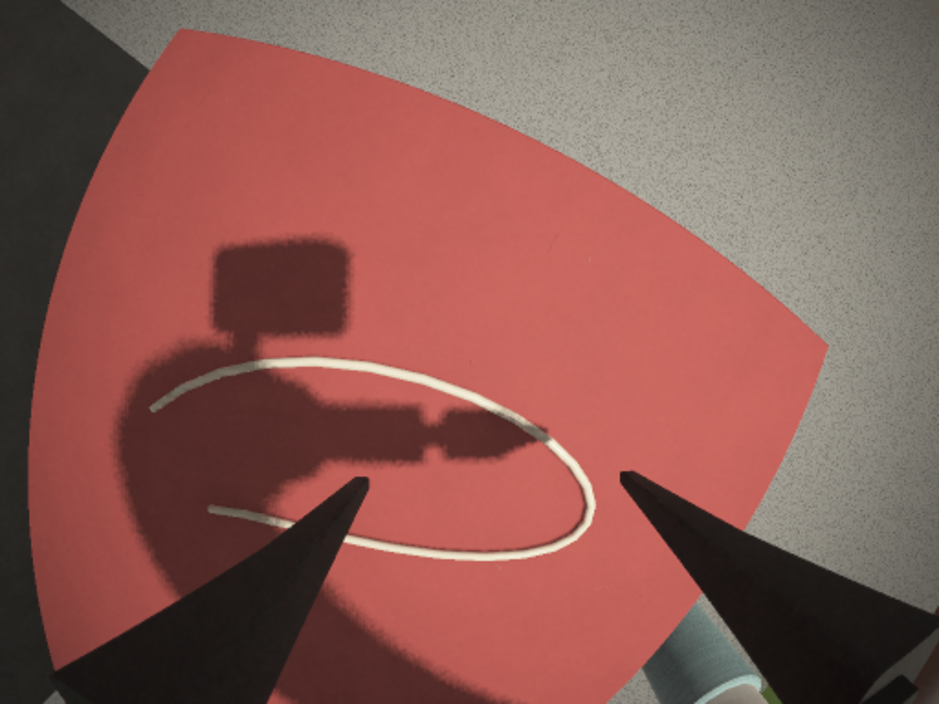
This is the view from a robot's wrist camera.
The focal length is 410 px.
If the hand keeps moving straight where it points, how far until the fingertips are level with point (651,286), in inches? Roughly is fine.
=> 3 inches
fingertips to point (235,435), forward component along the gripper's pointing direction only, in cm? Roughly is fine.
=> 6 centimetres
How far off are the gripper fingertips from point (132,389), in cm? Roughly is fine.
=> 24 centimetres
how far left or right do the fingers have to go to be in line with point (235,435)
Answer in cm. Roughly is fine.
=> 15 centimetres left
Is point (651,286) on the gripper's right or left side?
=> Right
